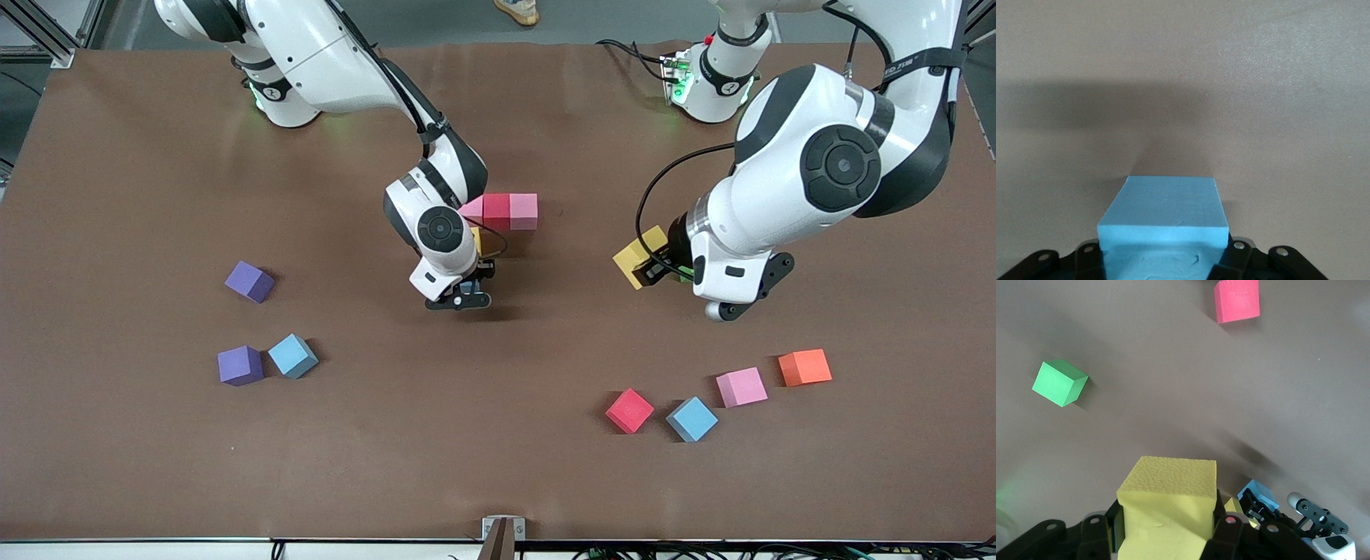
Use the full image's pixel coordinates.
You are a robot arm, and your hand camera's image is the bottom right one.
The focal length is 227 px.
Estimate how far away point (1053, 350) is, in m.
0.44
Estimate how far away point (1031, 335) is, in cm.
43.3
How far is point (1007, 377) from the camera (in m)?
0.46
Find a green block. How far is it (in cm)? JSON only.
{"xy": [1059, 383], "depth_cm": 40.6}
